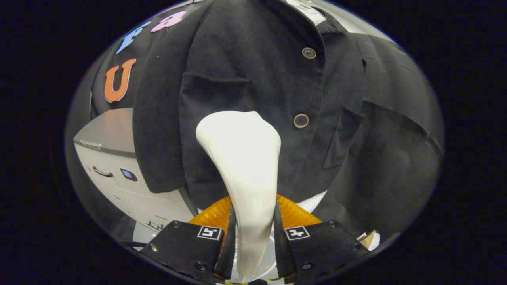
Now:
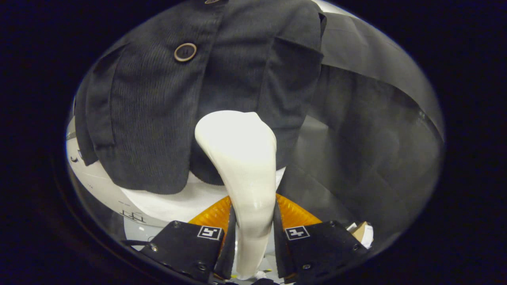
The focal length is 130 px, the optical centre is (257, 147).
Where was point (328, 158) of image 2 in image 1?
[346, 179]
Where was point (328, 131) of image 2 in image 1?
[348, 157]
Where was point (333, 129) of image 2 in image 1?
[353, 155]
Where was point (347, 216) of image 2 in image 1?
[359, 228]
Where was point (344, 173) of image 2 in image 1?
[359, 192]
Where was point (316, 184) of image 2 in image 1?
[334, 203]
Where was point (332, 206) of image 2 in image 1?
[346, 221]
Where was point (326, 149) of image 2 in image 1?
[345, 171]
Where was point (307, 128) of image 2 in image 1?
hidden
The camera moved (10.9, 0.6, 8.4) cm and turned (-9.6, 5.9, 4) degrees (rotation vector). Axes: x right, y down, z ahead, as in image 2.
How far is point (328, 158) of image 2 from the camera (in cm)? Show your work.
Match in image 1: (346, 179)
Lens distortion: too large to triangulate
Depth ≈ 68.9 cm
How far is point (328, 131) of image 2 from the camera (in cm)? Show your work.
Match in image 1: (348, 157)
Lens distortion: too large to triangulate
Depth ≈ 65.2 cm
